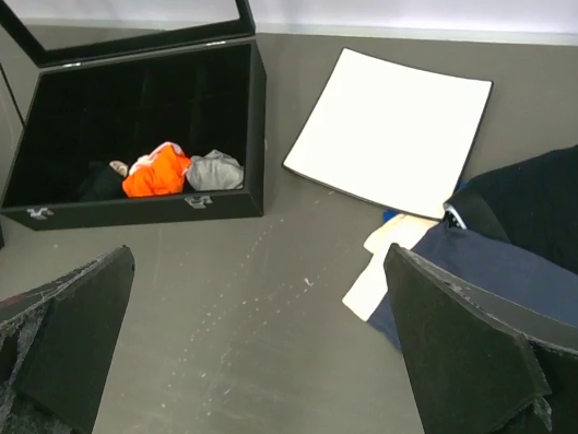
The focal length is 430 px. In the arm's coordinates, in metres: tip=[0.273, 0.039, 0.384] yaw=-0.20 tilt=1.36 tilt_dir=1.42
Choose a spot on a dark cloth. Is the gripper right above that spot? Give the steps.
Dark cloth: pixel (552, 202)
Where the gripper would land: (330, 366)
Gap right in the picture ≈ 0.242 m
Gap up in the picture ≈ 0.146 m
Picture right, in the arm's axes = (cos(yaw), sin(yaw)) = (cos(-0.20), sin(-0.20)) = (0.980, -0.199)
Picture up, in the arm's axes = (-sin(yaw), cos(yaw)) = (0.199, 0.980)
Move = gap right × picture right + gap up × picture up = 0.242 × (0.980, -0.199) + 0.146 × (0.199, 0.980) = (0.266, 0.095) m
New position = tip + move = (0.273, 0.039) + (0.266, 0.095) = (0.539, 0.134) m
Length of the move = √(0.266² + 0.095²) = 0.282 m
Lined up (within 0.02 m)? 0.282 ≥ 0.02, so no
